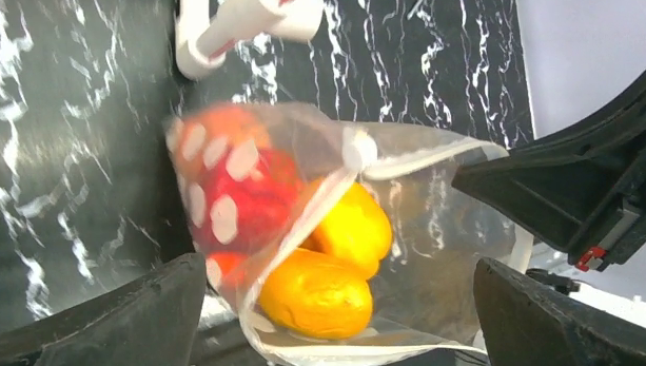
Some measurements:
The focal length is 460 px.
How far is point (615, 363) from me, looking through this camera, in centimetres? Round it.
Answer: It's about 7 centimetres away.
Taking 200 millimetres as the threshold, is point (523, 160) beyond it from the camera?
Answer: yes
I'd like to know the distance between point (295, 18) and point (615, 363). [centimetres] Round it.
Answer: Just about 30 centimetres.
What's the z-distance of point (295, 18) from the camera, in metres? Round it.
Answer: Estimated at 0.32 metres.
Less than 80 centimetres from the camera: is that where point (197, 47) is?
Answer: yes
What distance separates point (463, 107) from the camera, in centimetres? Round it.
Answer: Somewhere near 66 centimetres.
